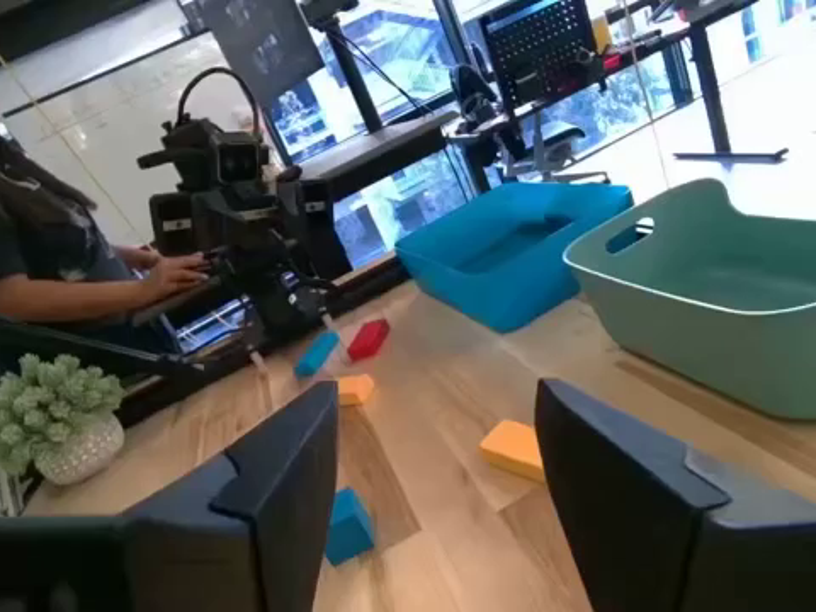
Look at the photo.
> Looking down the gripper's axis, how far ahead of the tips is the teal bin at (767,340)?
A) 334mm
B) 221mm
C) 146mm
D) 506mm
C)
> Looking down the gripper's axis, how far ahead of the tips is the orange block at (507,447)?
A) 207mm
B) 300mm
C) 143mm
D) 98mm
A)
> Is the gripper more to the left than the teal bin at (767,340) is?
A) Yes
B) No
A)
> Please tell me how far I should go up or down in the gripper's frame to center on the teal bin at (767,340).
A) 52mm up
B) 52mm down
B)
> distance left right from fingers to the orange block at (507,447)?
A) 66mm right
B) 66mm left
A)
